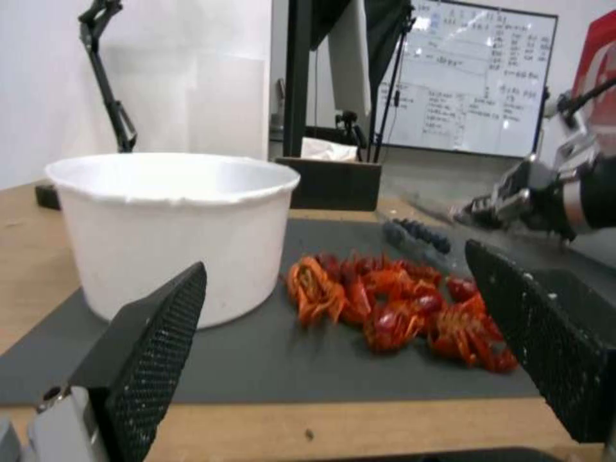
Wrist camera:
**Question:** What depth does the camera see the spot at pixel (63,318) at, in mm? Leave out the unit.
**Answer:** 269

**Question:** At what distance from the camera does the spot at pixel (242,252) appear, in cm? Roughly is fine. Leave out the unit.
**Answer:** 26

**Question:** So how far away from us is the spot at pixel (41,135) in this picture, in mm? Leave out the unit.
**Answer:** 704

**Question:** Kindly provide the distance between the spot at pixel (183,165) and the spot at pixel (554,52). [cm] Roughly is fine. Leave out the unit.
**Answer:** 339

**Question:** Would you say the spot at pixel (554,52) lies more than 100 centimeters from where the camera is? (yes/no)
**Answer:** yes

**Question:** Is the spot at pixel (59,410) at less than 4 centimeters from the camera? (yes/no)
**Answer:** no

